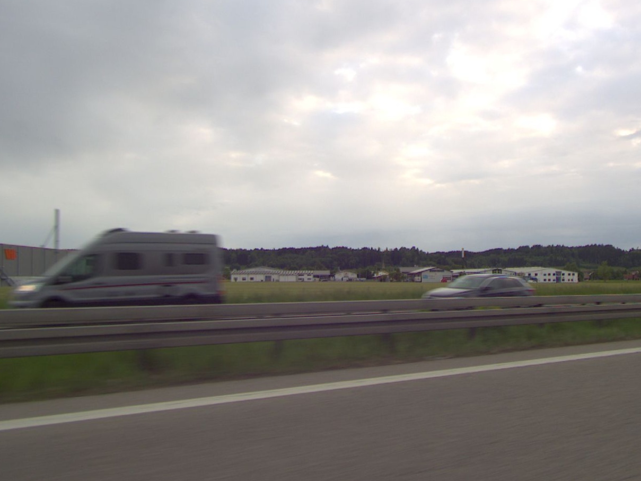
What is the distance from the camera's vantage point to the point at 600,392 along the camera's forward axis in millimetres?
5969

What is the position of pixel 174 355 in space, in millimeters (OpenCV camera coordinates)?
(-2096, 1591, 7574)

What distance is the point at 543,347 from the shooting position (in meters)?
9.31

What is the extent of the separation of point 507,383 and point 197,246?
473 inches

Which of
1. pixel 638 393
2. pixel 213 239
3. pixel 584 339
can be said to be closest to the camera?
pixel 638 393

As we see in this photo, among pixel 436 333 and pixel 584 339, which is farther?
pixel 584 339

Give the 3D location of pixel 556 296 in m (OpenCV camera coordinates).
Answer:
(5.02, 1.15, 10.86)

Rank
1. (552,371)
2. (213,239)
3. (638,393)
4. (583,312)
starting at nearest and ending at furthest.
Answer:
(638,393), (552,371), (583,312), (213,239)

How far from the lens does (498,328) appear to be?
9.83 meters

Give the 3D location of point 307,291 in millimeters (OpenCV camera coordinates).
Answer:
(-689, 2677, 28452)

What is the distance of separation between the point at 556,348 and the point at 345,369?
4.42m

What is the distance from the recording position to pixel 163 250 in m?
16.5

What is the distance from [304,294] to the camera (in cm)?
2634

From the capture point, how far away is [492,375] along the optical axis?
6.92 meters

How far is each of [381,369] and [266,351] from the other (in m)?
1.71

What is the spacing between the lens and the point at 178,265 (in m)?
16.7

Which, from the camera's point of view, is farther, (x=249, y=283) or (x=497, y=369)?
(x=249, y=283)

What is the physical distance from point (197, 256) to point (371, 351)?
31.9 feet

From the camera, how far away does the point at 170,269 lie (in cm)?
1751

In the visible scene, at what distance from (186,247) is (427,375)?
1123 centimetres

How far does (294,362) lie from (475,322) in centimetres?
376

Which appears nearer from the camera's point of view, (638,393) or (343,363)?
(638,393)

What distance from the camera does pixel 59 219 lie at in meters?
21.7
